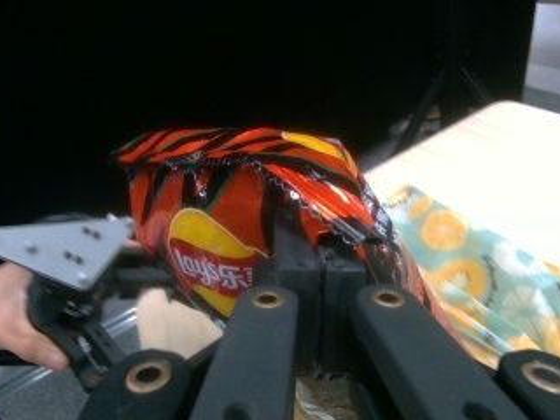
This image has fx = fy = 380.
Find the depth of the spot at (x=559, y=286).
(a) 11.4 inches (b) 22.1 inches
(a)
does the spot at (x=268, y=322) exceed 3.3 inches in distance from the camera
(a) Yes (b) No
(b)
Does the camera see the spot at (x=492, y=310) from a shorter distance than the spot at (x=76, y=356)?
(a) No (b) Yes
(a)
Tell me how far into the scene the spot at (x=268, y=326) sits, measured from the camera.
(a) 2.5 inches (b) 5.4 inches
(a)
Is the spot at (x=242, y=184) further back in the scene than the spot at (x=191, y=207)?
(a) No (b) Yes
(a)
